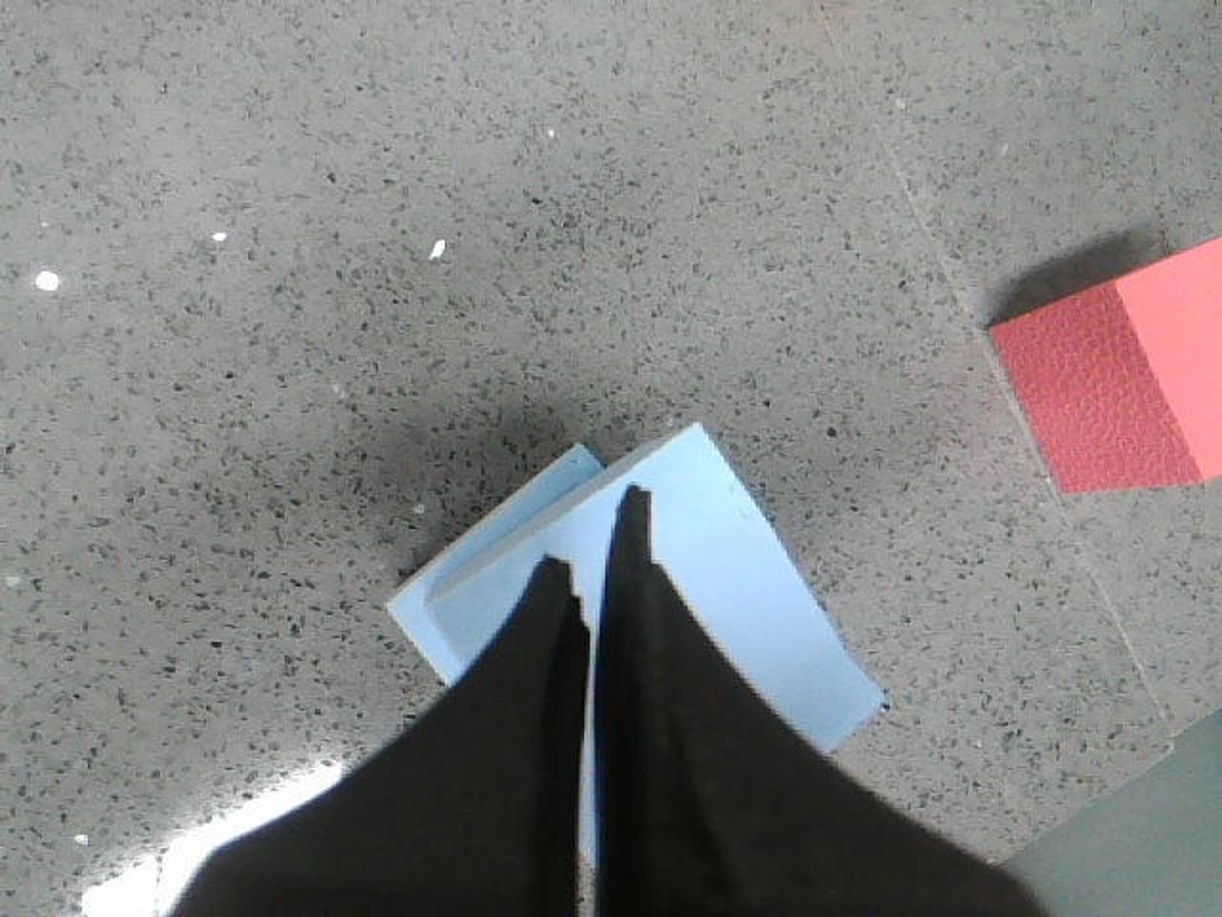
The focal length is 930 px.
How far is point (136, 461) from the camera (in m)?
0.258
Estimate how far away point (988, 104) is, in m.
0.328
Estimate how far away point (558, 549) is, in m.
0.164
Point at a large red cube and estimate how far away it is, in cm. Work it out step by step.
Location: (1114, 367)
Opposite edges: (1105, 284), (1182, 481)
Size in pixels = sqrt((1182 - 1105)^2 + (481 - 284)^2) = 212 px
Real size: about 5.8 cm
Depth = focal length * real size / size in pixels = 930 * 5.8 / 212 = 25.4 cm
